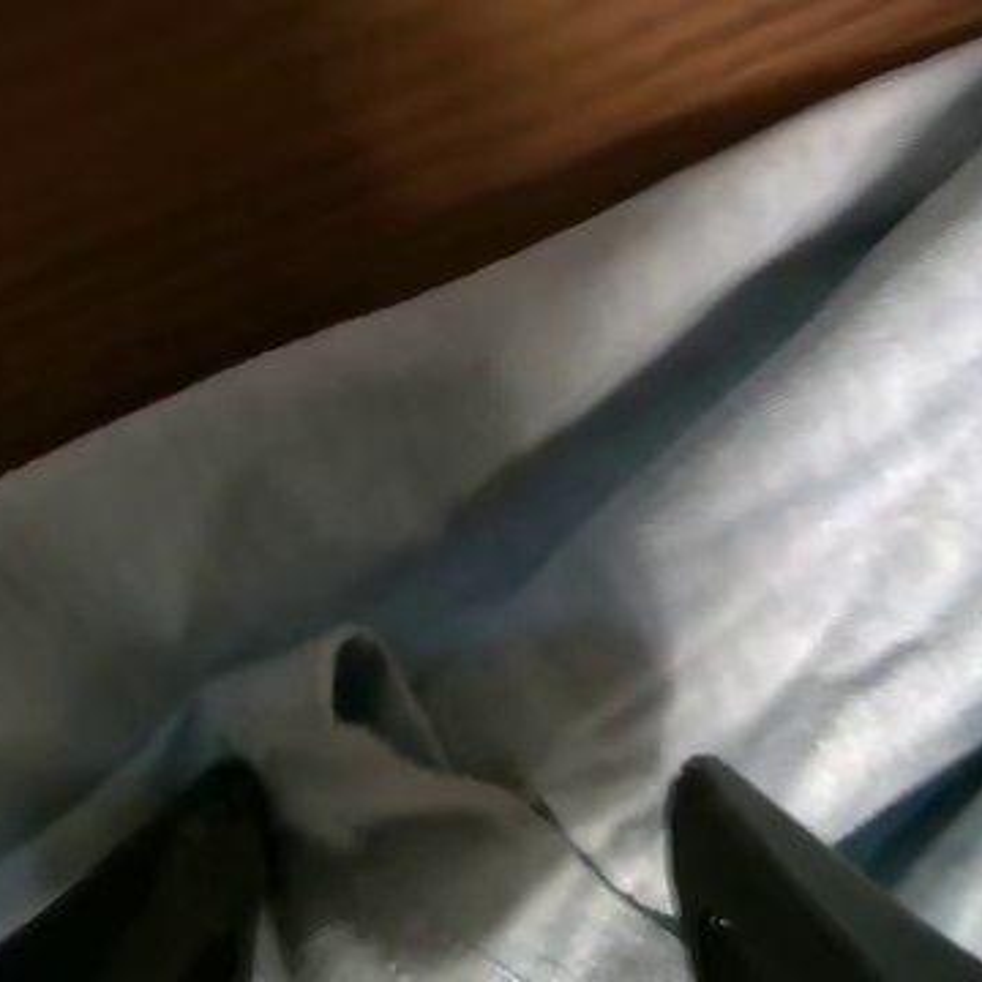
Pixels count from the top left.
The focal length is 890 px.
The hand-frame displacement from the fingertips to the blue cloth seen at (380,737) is 0.8 cm left, 0.6 cm up and 0.4 cm forward.
